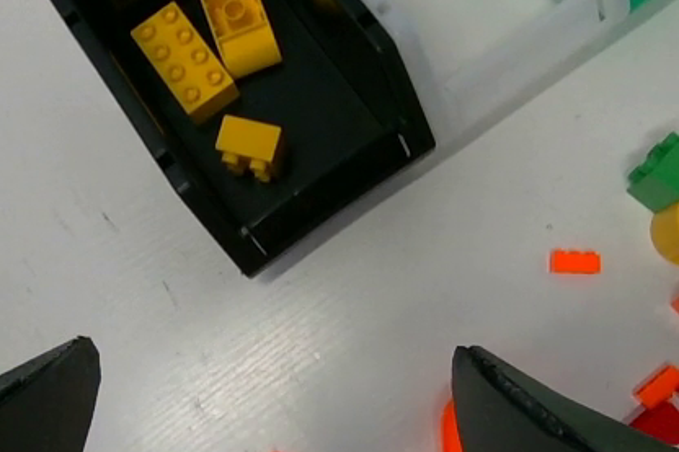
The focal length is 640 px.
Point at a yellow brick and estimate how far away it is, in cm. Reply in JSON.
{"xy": [167, 38], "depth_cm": 36.4}
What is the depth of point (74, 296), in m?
0.372
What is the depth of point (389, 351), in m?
0.346
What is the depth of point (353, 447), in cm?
34.1
